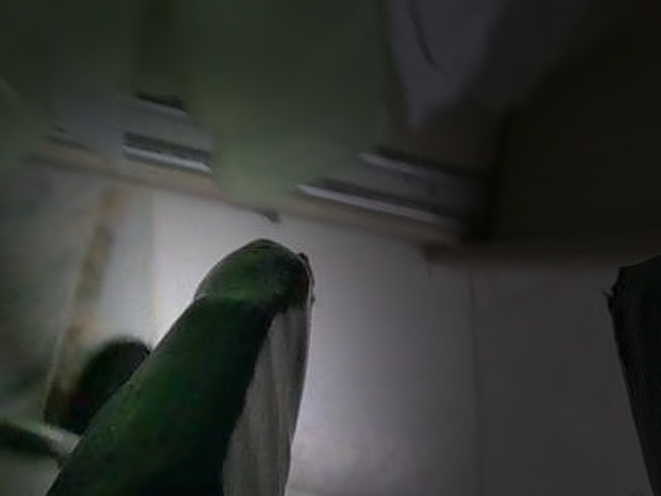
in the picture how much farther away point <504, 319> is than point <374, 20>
It's 19in farther away.

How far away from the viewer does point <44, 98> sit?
Its depth is about 14in.

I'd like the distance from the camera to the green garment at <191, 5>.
The depth is 8in.

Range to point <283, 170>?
About 12in from the camera.

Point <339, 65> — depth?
Its depth is about 9in.

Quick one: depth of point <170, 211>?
It's 24in away.

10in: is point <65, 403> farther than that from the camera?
yes

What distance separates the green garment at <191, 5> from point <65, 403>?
I'd say 19in.

